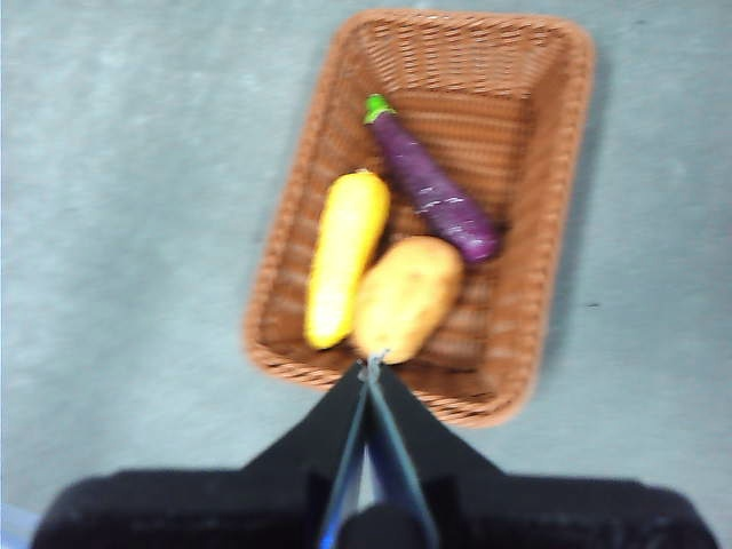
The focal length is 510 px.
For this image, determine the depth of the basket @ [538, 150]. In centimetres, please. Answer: 38.4 cm.
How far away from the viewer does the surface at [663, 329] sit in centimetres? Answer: 36.2 cm.
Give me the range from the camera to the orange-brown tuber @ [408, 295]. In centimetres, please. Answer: 32.9 cm.
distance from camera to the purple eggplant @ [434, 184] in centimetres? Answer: 36.3 cm.
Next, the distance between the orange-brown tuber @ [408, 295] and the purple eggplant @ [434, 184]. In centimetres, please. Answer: 8.7 cm.
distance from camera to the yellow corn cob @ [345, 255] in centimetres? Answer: 36.2 cm.
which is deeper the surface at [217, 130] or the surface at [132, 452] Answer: The surface at [217, 130].
